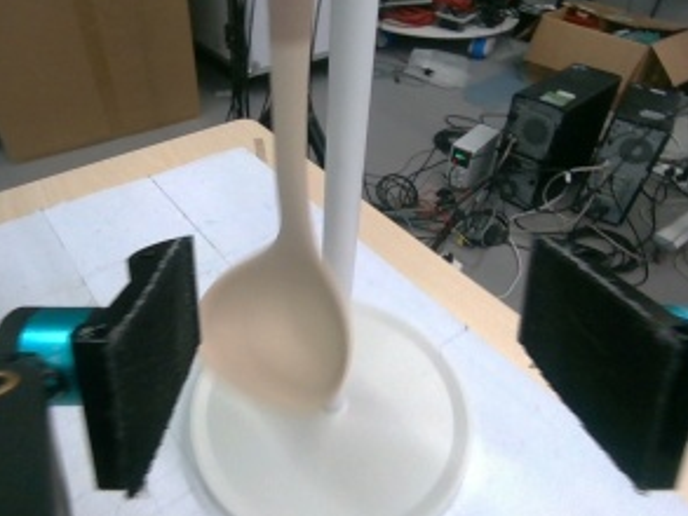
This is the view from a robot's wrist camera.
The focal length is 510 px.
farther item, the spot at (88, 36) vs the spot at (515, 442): the spot at (88, 36)
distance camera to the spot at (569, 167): 171.3 cm
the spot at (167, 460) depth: 35.2 cm
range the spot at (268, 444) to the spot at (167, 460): 7.2 cm
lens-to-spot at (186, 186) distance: 60.6 cm
